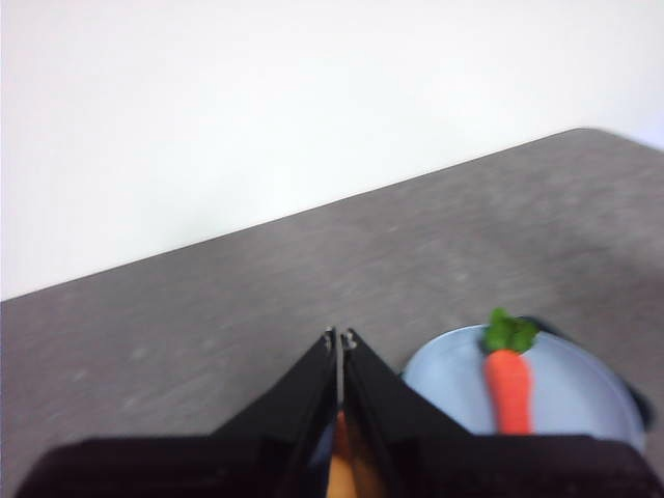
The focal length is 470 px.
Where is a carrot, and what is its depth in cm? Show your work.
Pixel: (510, 336)
Endpoints: (485, 370), (530, 372)
Apparent size = sqrt((530 - 485)^2 + (372 - 370)^2) = 45 px
Physical size: about 4.2 cm
Depth = focal length * physical size / apparent size = 470 * 4.2 / 45 = 43.9 cm
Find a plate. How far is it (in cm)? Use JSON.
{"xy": [579, 396], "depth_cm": 46.1}
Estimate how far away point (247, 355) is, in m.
0.543
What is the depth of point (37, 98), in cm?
54.7
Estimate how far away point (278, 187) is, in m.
0.756
